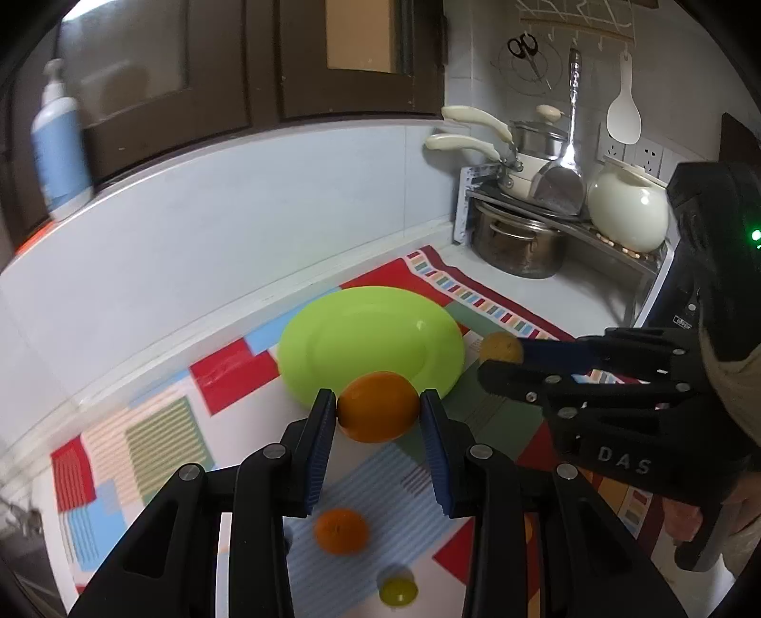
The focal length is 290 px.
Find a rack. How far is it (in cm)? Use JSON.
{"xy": [568, 221], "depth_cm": 38.4}
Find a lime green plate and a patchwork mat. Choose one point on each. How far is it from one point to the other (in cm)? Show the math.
Lime green plate: at (370, 342), depth ~ 36.0 cm
Patchwork mat: at (162, 427), depth ~ 25.9 cm
Difference in the image plane ~ 26.4 cm
Depth difference = 36.0 - 25.9 = 10.1 cm
Distance = sqrt(difference in the image plane**2 + depth difference**2) = sqrt(26.4**2 + 10.1**2) = 28.3 cm
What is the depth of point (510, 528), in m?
0.044
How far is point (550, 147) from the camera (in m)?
0.357
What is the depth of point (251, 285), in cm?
34.9
